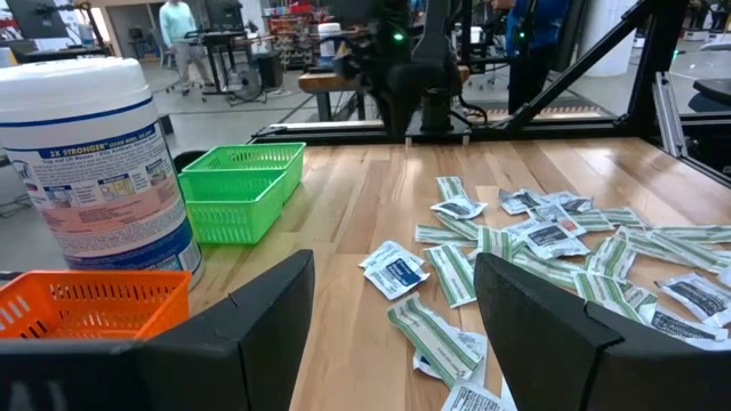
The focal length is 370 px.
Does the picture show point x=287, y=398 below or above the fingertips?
below
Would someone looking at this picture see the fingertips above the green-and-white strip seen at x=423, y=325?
yes
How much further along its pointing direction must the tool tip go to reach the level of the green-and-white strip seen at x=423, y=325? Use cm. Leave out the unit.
15.7
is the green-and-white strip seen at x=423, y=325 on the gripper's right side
yes
